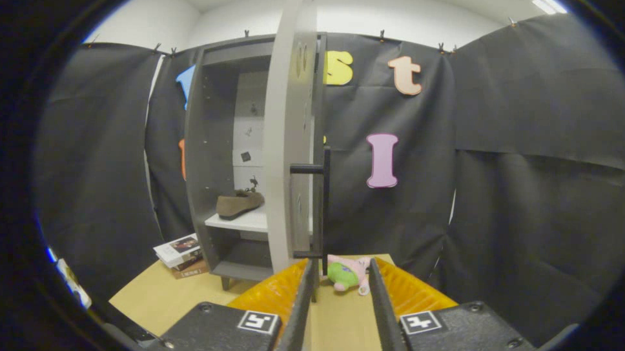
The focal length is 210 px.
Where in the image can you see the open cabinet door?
[285, 137]

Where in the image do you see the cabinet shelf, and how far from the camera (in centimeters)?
(243, 222), 59.6 centimeters

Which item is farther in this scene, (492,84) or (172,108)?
(172,108)

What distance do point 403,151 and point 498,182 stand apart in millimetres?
525

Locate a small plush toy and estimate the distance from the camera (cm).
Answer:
[348,273], 65.3 cm

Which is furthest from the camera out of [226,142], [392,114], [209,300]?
[392,114]

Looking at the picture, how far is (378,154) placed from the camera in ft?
3.33

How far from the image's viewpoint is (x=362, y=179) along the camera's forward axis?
1.04 metres

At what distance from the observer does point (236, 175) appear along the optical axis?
0.82m

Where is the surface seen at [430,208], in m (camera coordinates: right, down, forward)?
(0.651, 0.205, 1.034)

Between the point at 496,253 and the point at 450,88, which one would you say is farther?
the point at 450,88

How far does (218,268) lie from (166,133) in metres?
0.83

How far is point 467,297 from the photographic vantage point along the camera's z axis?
0.76 m

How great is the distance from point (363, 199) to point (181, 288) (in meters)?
0.98

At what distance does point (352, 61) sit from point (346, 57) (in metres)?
0.04

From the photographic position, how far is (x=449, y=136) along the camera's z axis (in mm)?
967

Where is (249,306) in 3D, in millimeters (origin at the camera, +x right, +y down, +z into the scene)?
(-34, 74, 83)

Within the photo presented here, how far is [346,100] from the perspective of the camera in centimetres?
98.1

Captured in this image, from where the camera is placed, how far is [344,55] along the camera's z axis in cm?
93.0

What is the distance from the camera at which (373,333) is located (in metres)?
0.40
